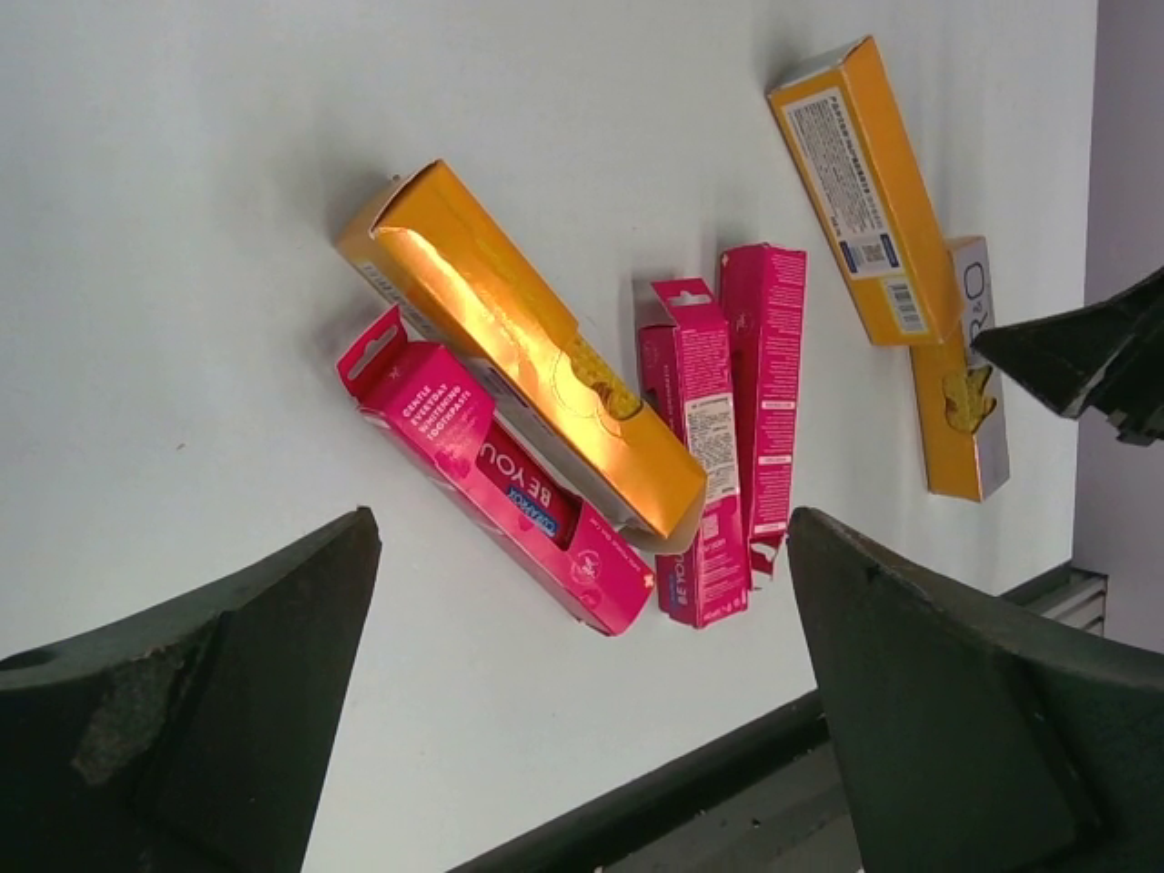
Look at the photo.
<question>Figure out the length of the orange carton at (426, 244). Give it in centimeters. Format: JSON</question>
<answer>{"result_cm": 20.4}</answer>
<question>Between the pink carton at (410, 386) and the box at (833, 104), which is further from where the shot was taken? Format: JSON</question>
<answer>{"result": "box"}</answer>
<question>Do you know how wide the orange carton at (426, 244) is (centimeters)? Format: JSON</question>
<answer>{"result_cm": 4.4}</answer>
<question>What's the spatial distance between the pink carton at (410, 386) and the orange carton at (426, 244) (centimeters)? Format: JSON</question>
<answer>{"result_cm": 5.2}</answer>
